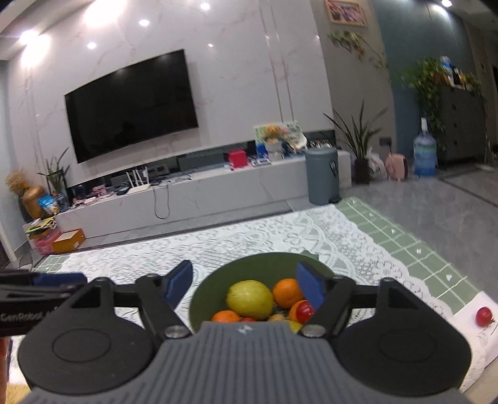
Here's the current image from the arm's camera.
(1) With x increasing to the right across the image, is the x-coordinate of the tomato at (305,310) greater than that of the orange at (225,316)?
Solution: Yes.
(2) If the photo were rotated 180 degrees, which side of the tomato at (305,310) would the orange at (225,316) be on, right or left?
Solution: Right.
